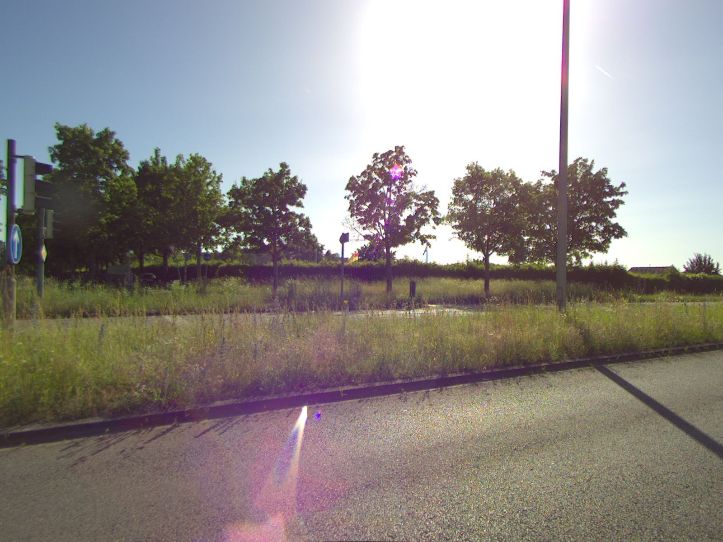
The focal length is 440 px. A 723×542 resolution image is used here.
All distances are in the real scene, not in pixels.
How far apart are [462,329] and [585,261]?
44546 millimetres

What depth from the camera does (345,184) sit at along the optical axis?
108 ft

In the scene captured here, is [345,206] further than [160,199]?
No

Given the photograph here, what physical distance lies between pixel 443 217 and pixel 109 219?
2778 centimetres

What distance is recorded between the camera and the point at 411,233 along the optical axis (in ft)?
103

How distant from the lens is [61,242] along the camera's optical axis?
105ft

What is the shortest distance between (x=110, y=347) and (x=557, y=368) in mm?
6586

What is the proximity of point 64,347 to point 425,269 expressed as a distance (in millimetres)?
45110

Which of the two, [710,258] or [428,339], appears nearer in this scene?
[428,339]

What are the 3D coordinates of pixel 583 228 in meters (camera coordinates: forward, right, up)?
(39.99, 19.94, 3.64)

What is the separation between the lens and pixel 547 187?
39.3m

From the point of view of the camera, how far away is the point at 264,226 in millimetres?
31384

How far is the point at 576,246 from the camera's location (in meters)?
42.3

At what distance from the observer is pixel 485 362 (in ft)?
22.7

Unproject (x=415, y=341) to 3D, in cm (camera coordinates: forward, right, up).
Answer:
(725, 87, -111)

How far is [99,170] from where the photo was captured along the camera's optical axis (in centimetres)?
3531

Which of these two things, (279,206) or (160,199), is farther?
(160,199)

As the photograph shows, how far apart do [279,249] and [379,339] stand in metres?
28.8

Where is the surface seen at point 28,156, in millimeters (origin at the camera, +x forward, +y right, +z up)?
(7102, -5288, 1737)

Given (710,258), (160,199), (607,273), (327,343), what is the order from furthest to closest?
(710,258), (607,273), (160,199), (327,343)

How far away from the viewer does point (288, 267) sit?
41364 mm

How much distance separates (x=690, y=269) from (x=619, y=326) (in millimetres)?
66429

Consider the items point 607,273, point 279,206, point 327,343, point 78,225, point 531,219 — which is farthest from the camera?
point 607,273
